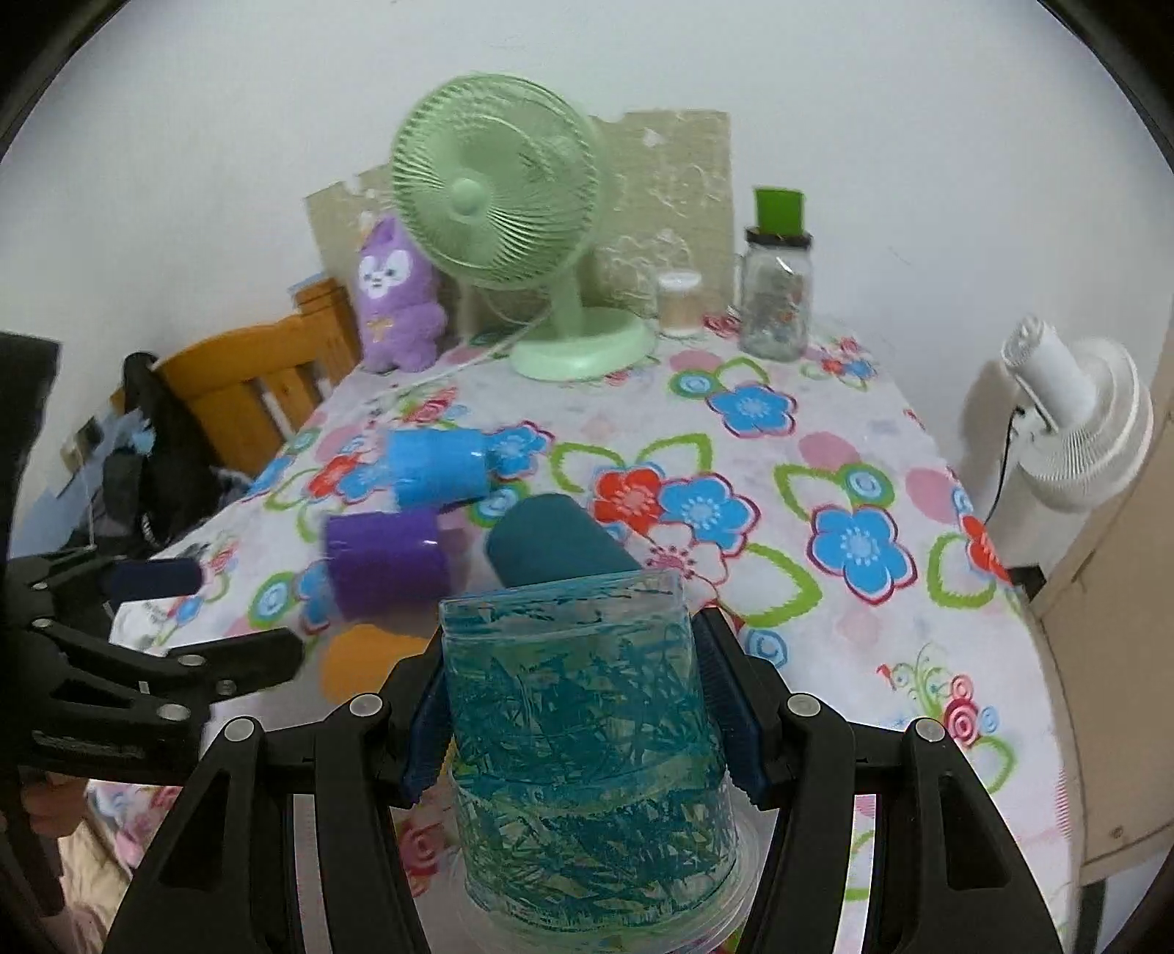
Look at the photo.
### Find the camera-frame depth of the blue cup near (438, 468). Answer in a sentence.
The camera is separated from the blue cup near (438, 468) by 30.6 centimeters.

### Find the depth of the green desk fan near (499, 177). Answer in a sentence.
The camera is separated from the green desk fan near (499, 177) by 28.3 centimeters.

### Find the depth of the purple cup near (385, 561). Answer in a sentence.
The camera is separated from the purple cup near (385, 561) by 24.1 centimeters.

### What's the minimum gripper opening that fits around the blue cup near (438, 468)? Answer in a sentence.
The physical width of the blue cup near (438, 468) comes out to 7.0 centimeters.

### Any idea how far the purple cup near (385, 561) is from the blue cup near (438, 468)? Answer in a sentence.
The distance separating the purple cup near (385, 561) and the blue cup near (438, 468) is roughly 8.8 centimeters.

